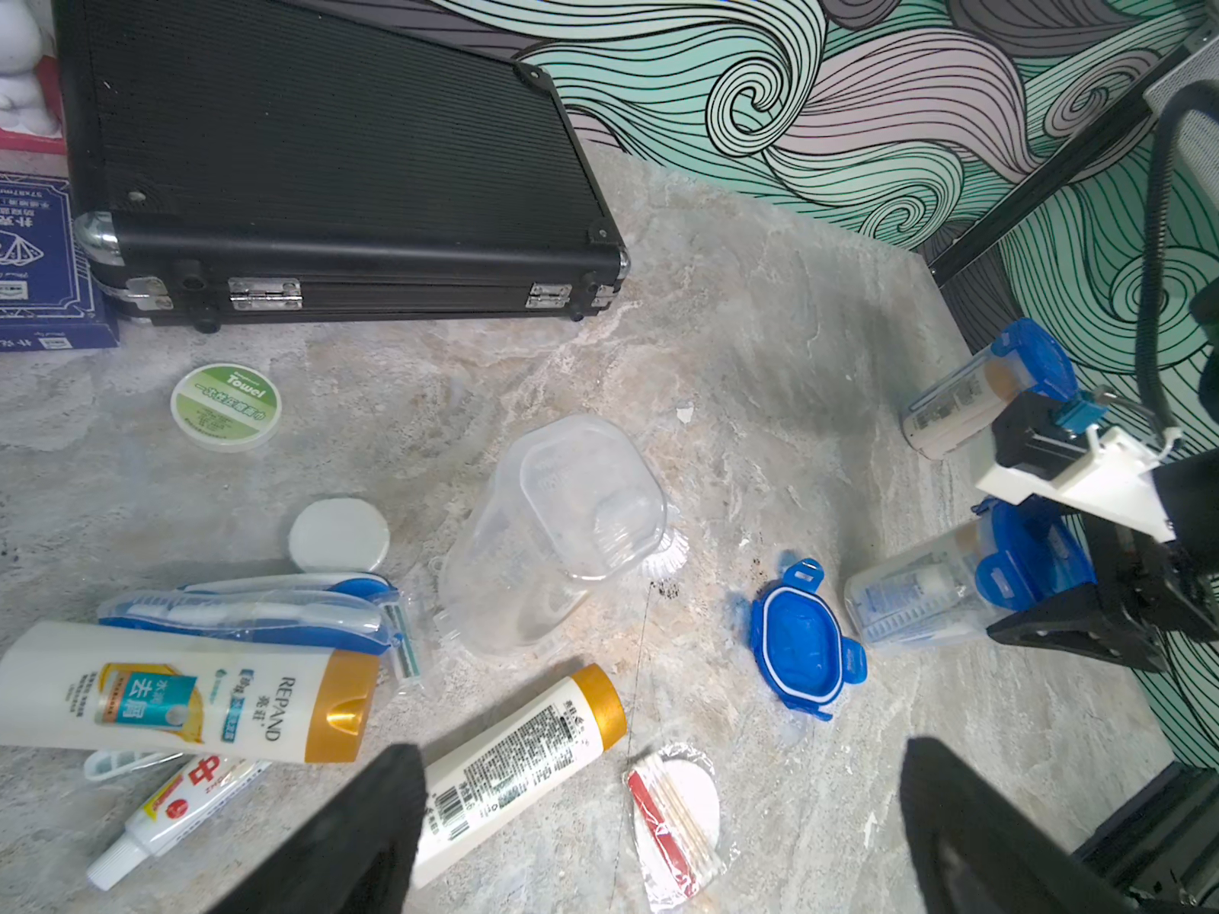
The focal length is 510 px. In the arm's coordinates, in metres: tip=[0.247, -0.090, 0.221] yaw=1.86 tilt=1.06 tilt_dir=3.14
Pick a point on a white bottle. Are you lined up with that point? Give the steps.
White bottle: at (75, 698)
Spot straight below the gripper: (473, 773)
Offset right in the picture ≈ -0.149 m
Offset up in the picture ≈ 0.022 m
Picture right, in the arm's axes = (cos(yaw), sin(yaw)) = (cos(1.86), sin(1.86)) = (-0.285, 0.958)
Picture up, in the arm's axes = (-sin(yaw), cos(yaw)) = (-0.958, -0.285)
Move = offset right × picture right + offset up × picture up = -0.149 × (-0.285, 0.958) + 0.022 × (-0.958, -0.285) = (0.021, -0.149) m
New position = tip + move = (0.247, -0.090) + (0.021, -0.149) = (0.268, -0.239) m
Length of the move = √(0.021² + (-0.149)²) = 0.150 m
Lined up (within 0.02 m)? 0.150 ≥ 0.02, so no
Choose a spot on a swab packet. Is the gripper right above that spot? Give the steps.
Swab packet: at (673, 806)
Spot straight below the gripper: (473, 773)
Offset right in the picture ≈ 0.122 m
Offset up in the picture ≈ -0.014 m
Picture right, in the arm's axes = (cos(yaw), sin(yaw)) = (cos(1.86), sin(1.86)) = (-0.285, 0.958)
Picture up, in the arm's axes = (-sin(yaw), cos(yaw)) = (-0.958, -0.285)
Move = offset right × picture right + offset up × picture up = 0.122 × (-0.285, 0.958) + (-0.014) × (-0.958, -0.285) = (-0.021, 0.121) m
New position = tip + move = (0.247, -0.090) + (-0.021, 0.121) = (0.226, 0.031) m
Length of the move = √((-0.021)² + 0.121²) = 0.123 m
Lined up (within 0.02 m)? 0.123 ≥ 0.02, so no
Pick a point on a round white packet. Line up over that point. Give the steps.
Round white packet: at (340, 535)
Spot straight below the gripper: (473, 773)
Offset right in the picture ≈ -0.085 m
Offset up in the picture ≈ 0.106 m
Picture right, in the arm's axes = (cos(yaw), sin(yaw)) = (cos(1.86), sin(1.86)) = (-0.285, 0.958)
Picture up, in the arm's axes = (-sin(yaw), cos(yaw)) = (-0.958, -0.285)
Move = offset right × picture right + offset up × picture up = -0.085 × (-0.285, 0.958) + 0.106 × (-0.958, -0.285) = (-0.077, -0.112) m
New position = tip + move = (0.247, -0.090) + (-0.077, -0.112) = (0.170, -0.202) m
Length of the move = √((-0.077)² + (-0.112)²) = 0.136 m
Lined up before moving (within 0.02 m)? 0.136 ≥ 0.02, so no
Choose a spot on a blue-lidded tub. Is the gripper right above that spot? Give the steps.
Blue-lidded tub: at (914, 593)
Spot straight below the gripper: (473, 773)
Offset right in the picture ≈ 0.291 m
Offset up in the picture ≈ 0.111 m
Picture right, in the arm's axes = (cos(yaw), sin(yaw)) = (cos(1.86), sin(1.86)) = (-0.285, 0.958)
Picture up, in the arm's axes = (-sin(yaw), cos(yaw)) = (-0.958, -0.285)
Move = offset right × picture right + offset up × picture up = 0.291 × (-0.285, 0.958) + 0.111 × (-0.958, -0.285) = (-0.189, 0.247) m
New position = tip + move = (0.247, -0.090) + (-0.189, 0.247) = (0.058, 0.157) m
Length of the move = √((-0.189)² + 0.247²) = 0.311 m
Lined up (within 0.02 m)? 0.311 ≥ 0.02, so no
